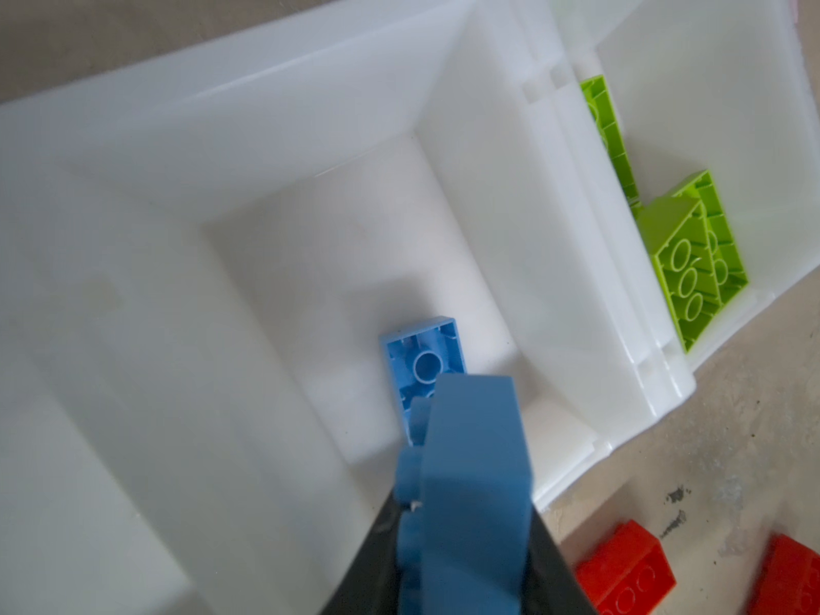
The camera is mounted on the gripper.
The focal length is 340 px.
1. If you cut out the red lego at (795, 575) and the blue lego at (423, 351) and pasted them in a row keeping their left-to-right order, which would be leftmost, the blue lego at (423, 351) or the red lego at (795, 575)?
the blue lego
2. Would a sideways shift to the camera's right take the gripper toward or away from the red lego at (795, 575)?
toward
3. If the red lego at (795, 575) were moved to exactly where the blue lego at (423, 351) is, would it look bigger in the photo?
yes
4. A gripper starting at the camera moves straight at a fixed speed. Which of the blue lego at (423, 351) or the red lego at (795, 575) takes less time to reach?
the blue lego
